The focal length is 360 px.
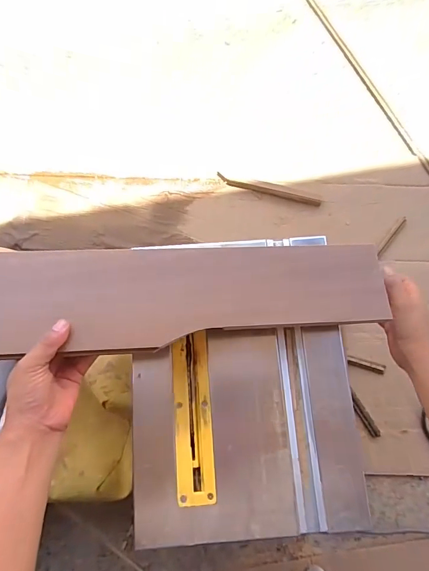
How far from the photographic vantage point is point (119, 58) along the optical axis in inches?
43.19

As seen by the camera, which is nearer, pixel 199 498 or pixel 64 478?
pixel 199 498

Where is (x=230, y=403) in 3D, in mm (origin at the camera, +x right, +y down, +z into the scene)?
(21, 159, 494)

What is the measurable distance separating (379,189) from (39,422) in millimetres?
803

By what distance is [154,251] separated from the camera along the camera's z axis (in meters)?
0.49

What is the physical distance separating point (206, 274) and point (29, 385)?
251mm

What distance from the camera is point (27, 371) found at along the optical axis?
0.40 metres

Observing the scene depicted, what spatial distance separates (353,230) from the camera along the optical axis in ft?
2.74

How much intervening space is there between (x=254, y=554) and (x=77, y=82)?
49.50 inches

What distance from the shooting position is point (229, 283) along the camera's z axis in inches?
19.63

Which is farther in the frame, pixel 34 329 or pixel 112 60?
pixel 112 60

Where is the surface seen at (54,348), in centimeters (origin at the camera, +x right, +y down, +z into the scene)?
(-18.3, 7.3, 41.8)

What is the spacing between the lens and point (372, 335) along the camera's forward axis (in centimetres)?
77.2

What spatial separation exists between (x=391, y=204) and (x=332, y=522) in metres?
0.66

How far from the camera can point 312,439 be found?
0.48m

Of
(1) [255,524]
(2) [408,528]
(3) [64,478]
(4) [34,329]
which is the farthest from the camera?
(2) [408,528]

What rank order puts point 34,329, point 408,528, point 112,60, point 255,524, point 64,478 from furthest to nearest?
point 112,60, point 408,528, point 64,478, point 34,329, point 255,524

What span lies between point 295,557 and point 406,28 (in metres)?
1.34

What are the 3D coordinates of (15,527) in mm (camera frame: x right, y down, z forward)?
(-181, 220, 332)

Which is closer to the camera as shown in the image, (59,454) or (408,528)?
(59,454)

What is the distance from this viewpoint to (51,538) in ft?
2.27

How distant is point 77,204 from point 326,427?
725 millimetres

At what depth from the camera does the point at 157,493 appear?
460 mm
